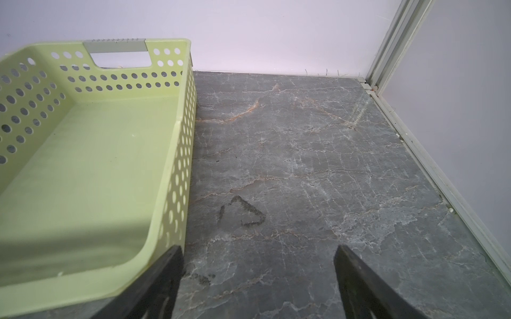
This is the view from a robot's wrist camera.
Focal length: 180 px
How much does the wrist need to advance for the fingertips to be even with the pale green perforated basket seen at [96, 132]? -> ~0.176 metres
Give me the in-plane correction for aiming the gripper at the pale green perforated basket. -> 0.222 metres left and 0.000 metres up
